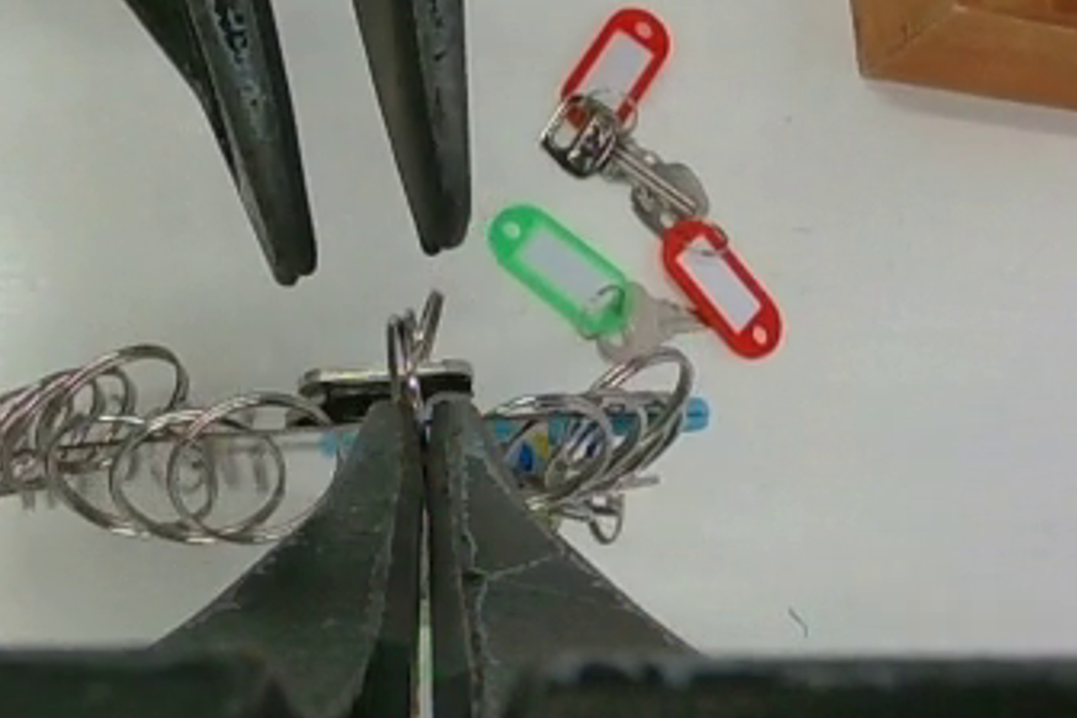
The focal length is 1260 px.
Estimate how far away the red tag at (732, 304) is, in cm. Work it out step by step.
Physical span ~ 4.8 cm
Edges: (676, 225), (767, 353)
Span in the image = sqrt((767 - 676)**2 + (353 - 225)**2) = 157 px
Depth = focal length * physical span / span in the image = 1260 * 4.8 / 157 = 38.5 cm
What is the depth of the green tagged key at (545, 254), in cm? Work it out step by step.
Physical span ~ 4.8 cm
Edges: (498, 214), (622, 321)
Span in the image = sqrt((622 - 498)**2 + (321 - 214)**2) = 164 px
Depth = focal length * physical span / span in the image = 1260 * 4.8 / 164 = 36.9 cm
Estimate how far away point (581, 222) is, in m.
0.375
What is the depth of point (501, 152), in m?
0.374
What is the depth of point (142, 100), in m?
0.344
